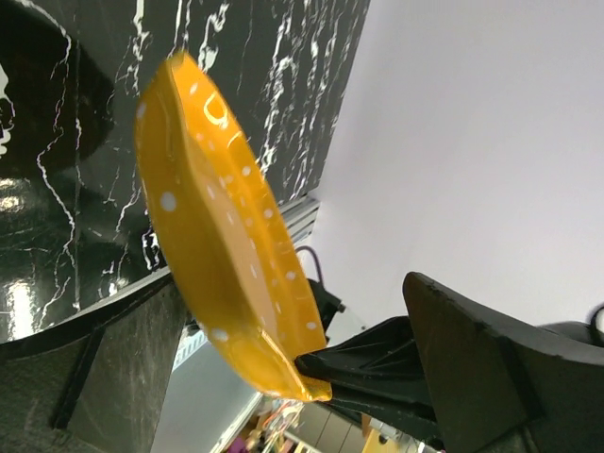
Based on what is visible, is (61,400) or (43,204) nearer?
(61,400)

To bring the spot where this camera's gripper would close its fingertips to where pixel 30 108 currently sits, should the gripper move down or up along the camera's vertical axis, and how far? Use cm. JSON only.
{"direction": "up", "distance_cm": 8.6}

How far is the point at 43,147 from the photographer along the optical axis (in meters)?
0.214

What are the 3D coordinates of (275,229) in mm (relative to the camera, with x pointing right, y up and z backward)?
(-21, 0, -270)

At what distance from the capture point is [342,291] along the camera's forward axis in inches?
32.04

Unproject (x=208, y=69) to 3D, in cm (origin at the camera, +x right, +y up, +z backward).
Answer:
(-8.2, 13.9, -31.6)

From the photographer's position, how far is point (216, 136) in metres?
0.225

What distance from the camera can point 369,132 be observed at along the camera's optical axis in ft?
2.245

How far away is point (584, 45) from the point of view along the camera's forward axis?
1.740ft

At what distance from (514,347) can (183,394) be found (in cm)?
54.7

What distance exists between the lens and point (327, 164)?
73.3cm

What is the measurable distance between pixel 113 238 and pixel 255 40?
0.230 m

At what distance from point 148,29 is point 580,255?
69.8 centimetres

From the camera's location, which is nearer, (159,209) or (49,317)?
(159,209)

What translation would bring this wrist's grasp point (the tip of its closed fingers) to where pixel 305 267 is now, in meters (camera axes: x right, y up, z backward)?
(0.006, -0.065, -0.680)

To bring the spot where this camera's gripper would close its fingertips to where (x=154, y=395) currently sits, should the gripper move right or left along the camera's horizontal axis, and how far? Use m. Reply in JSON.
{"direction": "left", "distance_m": 0.043}

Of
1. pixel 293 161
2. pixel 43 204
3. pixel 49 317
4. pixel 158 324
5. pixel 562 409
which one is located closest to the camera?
pixel 562 409

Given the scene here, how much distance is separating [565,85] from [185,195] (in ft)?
2.127

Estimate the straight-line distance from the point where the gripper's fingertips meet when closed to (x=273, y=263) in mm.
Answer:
116

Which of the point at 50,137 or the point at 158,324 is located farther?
the point at 50,137

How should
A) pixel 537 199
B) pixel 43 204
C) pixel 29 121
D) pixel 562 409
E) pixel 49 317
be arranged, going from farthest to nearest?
pixel 537 199
pixel 49 317
pixel 43 204
pixel 29 121
pixel 562 409

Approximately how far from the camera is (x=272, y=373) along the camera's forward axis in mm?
151

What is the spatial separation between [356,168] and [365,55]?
201 mm

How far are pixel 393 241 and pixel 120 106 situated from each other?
581 mm

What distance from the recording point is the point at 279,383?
0.518 feet

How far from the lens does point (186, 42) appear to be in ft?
0.924

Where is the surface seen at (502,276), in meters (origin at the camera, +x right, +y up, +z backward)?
(0.365, -0.086, -0.669)
